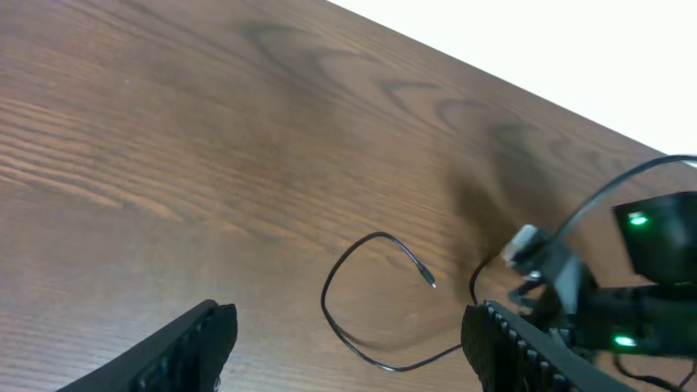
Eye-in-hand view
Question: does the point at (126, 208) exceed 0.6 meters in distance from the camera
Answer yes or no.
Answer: No

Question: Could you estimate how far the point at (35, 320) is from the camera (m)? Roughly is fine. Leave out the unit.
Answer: 0.31

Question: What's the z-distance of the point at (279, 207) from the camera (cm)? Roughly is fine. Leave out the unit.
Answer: 42

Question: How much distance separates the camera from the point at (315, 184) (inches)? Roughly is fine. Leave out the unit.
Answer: 17

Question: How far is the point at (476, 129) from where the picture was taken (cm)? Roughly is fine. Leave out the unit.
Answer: 56

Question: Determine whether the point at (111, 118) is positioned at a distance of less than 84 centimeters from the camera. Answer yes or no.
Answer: Yes

